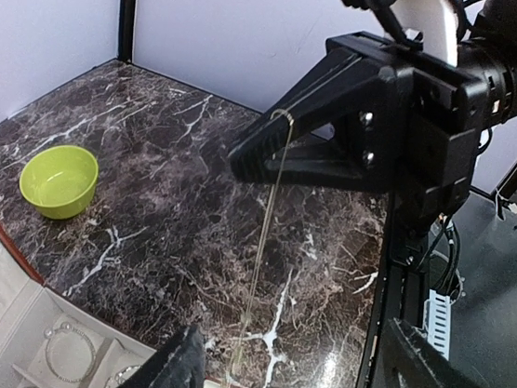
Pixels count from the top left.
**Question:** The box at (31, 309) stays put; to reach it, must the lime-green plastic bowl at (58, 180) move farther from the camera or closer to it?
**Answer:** Closer.

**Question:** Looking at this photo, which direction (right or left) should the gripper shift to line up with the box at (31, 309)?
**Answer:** Left.

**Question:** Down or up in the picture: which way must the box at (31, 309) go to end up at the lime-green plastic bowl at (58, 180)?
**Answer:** Up.

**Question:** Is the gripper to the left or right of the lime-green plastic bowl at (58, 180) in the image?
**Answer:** Right.

